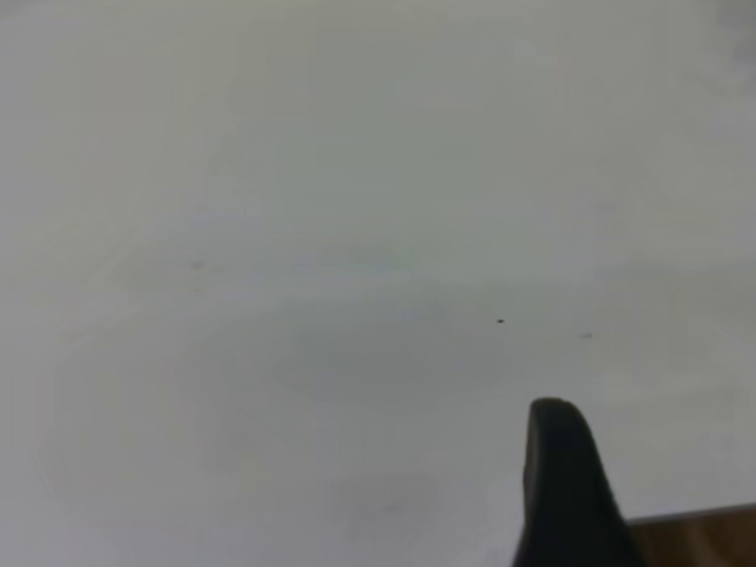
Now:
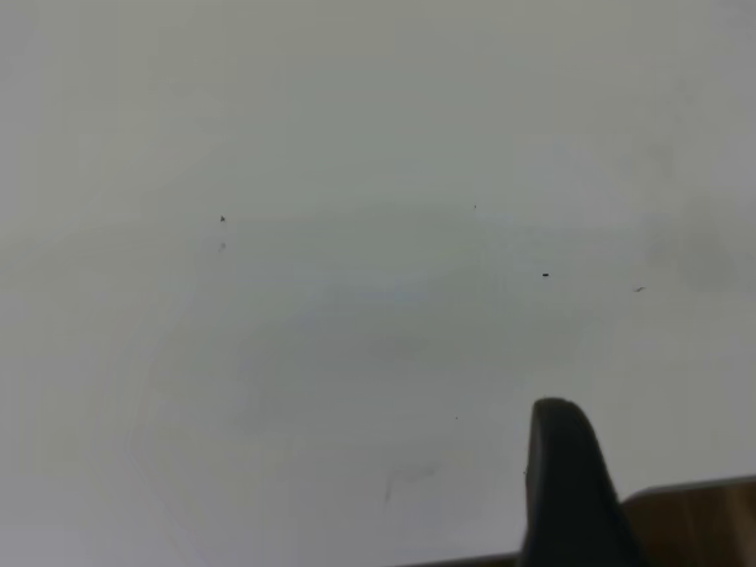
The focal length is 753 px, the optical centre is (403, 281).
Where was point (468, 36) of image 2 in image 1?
[428, 91]
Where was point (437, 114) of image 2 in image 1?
[398, 164]
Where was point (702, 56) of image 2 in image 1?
[643, 114]
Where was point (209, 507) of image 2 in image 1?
[174, 540]
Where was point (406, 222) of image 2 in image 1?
[368, 266]
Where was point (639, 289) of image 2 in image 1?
[583, 331]
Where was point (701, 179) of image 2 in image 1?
[641, 229]
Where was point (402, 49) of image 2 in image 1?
[366, 103]
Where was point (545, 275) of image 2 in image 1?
[497, 318]
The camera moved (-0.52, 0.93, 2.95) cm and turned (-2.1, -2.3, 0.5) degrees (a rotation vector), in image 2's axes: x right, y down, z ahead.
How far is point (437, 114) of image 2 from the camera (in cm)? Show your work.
Match in image 1: (398, 164)
Lens distortion: small
Corrected for the turn = (398, 164) rotated by (2.1, 2.3, -0.5) degrees = (427, 135)
Disparity in y = 135 − 114 = 21 px
Pixels from centre = 135 − 281 = -146 px
Depth = (focal length × move down − pixels from centre × move ahead) ÷ disparity = (753 × 0.93 − (-146) × 2.95) ÷ 21 = (700.29 − (-430.7)) ÷ 21 = 1130.99 ÷ 21 = 53.9 cm
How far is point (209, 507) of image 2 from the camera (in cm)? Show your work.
Match in image 1: (174, 540)
Lens distortion: small
Corrected for the turn = (174, 540) rotated by (2.1, 2.3, -0.5) degrees = (211, 509)
Disparity in x = 211 − 209 = 2 px, too small to triangulate
Depth ≈ 41.2 cm
